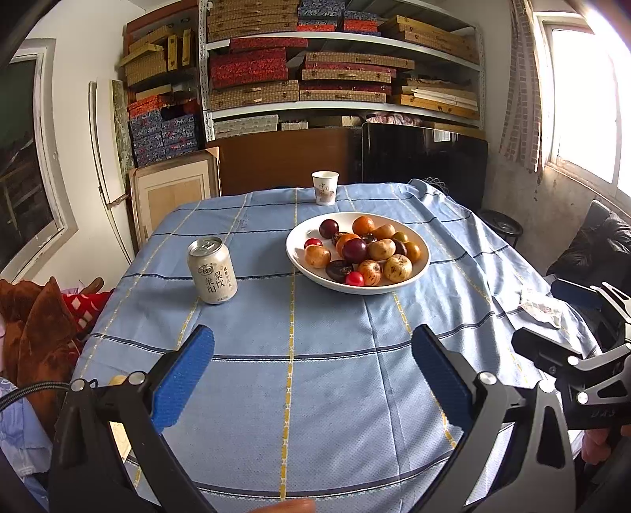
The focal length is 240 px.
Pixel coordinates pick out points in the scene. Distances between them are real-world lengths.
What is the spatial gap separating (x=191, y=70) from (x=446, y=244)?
5.779 feet

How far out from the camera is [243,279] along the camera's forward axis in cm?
40.4

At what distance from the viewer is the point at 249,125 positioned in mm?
1272

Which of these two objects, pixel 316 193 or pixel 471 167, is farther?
pixel 471 167

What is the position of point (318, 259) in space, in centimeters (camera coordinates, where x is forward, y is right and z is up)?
(38.3, 0.9, 0.1)

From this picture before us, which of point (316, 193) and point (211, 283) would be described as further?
point (316, 193)

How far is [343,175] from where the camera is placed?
55.96 inches

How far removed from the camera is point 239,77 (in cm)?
99.8

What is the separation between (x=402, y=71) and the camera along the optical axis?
4.041 ft

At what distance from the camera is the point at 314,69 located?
1076 millimetres

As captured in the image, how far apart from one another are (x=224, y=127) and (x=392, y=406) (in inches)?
60.90

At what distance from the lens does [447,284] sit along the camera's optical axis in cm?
37.1

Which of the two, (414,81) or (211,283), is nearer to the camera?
(211,283)

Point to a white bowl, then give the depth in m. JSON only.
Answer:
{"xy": [418, 272], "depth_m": 0.352}

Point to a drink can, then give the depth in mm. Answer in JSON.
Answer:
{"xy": [213, 270], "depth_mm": 317}

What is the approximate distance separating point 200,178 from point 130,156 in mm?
643

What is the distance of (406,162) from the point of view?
131.4 centimetres

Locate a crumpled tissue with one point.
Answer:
(540, 312)

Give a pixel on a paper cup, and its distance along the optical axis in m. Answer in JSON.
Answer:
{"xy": [324, 188], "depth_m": 0.627}

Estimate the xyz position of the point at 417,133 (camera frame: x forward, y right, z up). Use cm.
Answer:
(122.6, 63.3, 76.2)

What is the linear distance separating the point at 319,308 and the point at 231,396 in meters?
0.173
